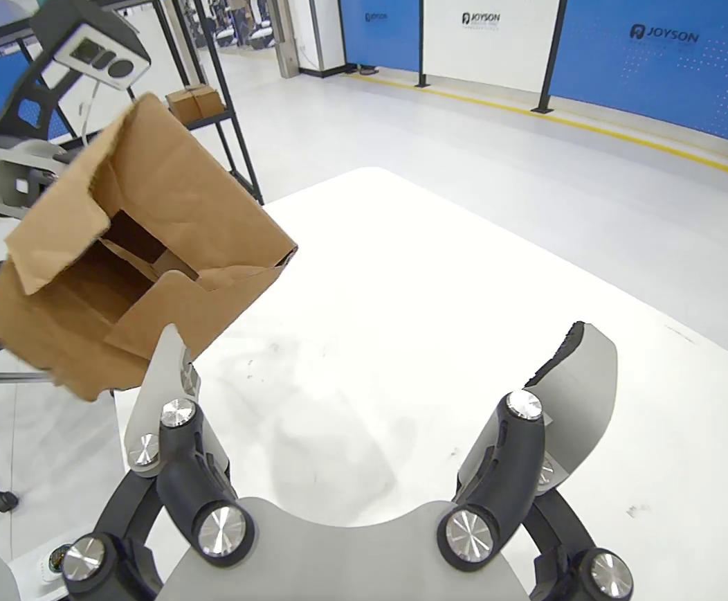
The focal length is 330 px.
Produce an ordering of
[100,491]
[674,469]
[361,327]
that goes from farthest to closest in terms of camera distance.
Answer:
1. [100,491]
2. [361,327]
3. [674,469]

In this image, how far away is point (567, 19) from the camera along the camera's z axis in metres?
2.201

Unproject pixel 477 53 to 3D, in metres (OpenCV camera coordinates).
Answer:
(0.948, -2.096, 2.811)

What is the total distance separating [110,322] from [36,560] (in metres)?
0.768

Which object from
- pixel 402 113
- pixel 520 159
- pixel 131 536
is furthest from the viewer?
pixel 402 113

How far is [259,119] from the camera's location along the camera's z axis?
10.504 feet

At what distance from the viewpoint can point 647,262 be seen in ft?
4.411

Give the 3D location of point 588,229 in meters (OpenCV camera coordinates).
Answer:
(1.027, -0.322, 1.535)

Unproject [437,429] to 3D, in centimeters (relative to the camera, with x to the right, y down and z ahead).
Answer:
(6.7, 13.0, 32.3)

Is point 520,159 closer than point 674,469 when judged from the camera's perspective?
No

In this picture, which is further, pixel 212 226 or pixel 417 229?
pixel 417 229

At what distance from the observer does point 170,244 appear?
0.465 feet

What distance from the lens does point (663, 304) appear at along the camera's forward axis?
119.0 centimetres

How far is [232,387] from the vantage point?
1.250ft

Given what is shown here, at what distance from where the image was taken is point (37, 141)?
0.688ft

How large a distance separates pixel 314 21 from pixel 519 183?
10.970 ft

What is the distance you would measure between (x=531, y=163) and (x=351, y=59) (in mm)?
3040

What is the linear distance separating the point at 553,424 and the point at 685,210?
2.169 metres

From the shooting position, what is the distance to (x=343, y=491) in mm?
292

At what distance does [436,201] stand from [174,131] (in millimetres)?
533

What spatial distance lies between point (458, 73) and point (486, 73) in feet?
0.966

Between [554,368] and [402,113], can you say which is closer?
[554,368]

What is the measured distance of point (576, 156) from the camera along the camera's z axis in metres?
2.018
